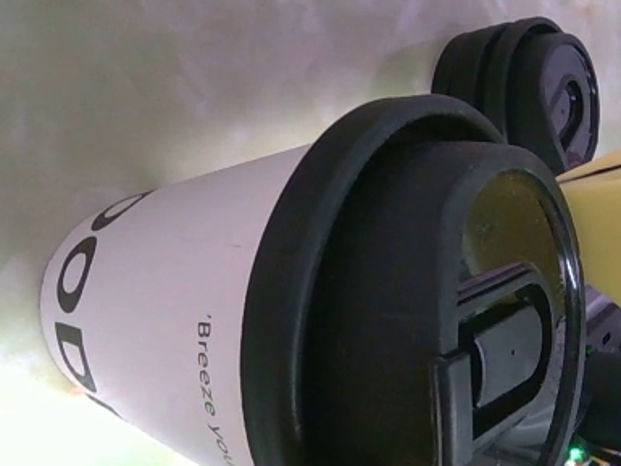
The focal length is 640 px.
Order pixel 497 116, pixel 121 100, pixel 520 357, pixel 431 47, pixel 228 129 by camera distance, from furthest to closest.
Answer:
pixel 431 47 > pixel 497 116 > pixel 228 129 > pixel 121 100 > pixel 520 357

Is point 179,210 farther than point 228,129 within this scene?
No

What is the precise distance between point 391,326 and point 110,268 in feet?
0.246

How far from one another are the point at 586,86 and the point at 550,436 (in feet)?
0.758

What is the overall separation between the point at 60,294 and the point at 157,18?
0.301 feet

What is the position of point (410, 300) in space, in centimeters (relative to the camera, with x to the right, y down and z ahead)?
(1.4, 1.0, 9.0)

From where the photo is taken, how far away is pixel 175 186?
156 mm

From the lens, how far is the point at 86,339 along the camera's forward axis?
14.6 centimetres

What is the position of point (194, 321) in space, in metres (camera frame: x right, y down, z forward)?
(-0.020, 0.015, 0.110)

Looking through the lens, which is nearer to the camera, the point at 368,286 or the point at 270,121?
the point at 368,286

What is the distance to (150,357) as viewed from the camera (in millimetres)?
122

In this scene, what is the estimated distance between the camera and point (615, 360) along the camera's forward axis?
379mm

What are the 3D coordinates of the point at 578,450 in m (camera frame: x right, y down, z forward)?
(0.186, 0.152, 0.421)

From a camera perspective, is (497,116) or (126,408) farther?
(497,116)

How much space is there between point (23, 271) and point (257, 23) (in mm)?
116

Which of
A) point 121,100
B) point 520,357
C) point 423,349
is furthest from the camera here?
point 121,100

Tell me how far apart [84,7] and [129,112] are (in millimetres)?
30

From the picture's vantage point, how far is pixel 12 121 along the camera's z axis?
6.72 inches

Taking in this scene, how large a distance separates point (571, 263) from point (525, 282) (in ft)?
0.082

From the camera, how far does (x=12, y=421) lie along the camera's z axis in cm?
16.9

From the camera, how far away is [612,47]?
18.51 inches

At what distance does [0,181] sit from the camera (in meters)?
0.169

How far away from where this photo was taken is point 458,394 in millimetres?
86
